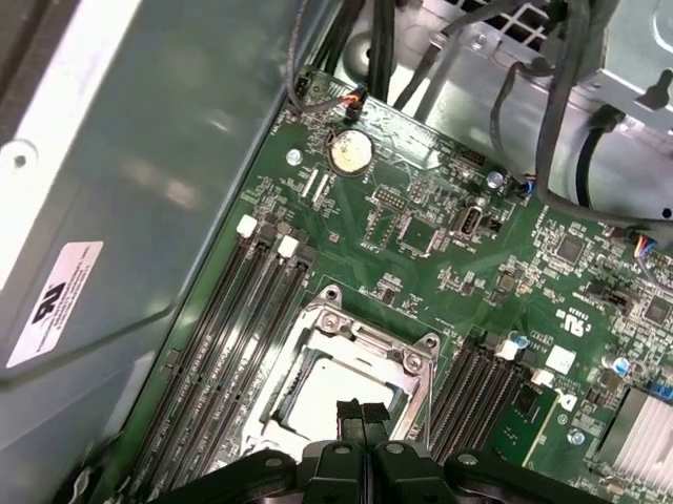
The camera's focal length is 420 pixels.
Find the distance between pixel x=126, y=173 and the camera. In mm, please.
=> approximately 97 millimetres
Find the smooth grey case wall. Give the pixel, then the depth in mm. Don't guess: give None if it isn't shown.
=> x=158, y=158, 108 millimetres
Distance from camera: which is greater, the glossy green circuit board at x=422, y=231 or pixel x=105, y=359? Don't guess: give None if it isn't shown.
=> the glossy green circuit board at x=422, y=231
Estimate how far from the lens pixel x=411, y=53 is. In mm, please.
=> approximately 222 millimetres
